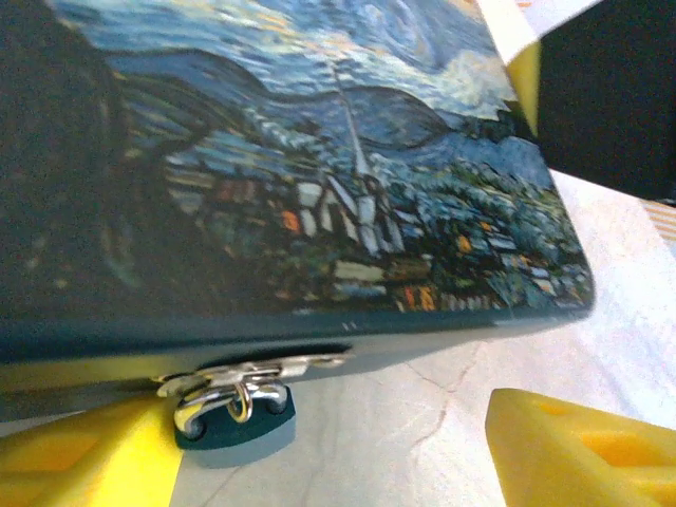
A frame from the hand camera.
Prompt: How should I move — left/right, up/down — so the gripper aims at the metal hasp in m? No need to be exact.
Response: Left by 0.02 meters and up by 0.02 meters.

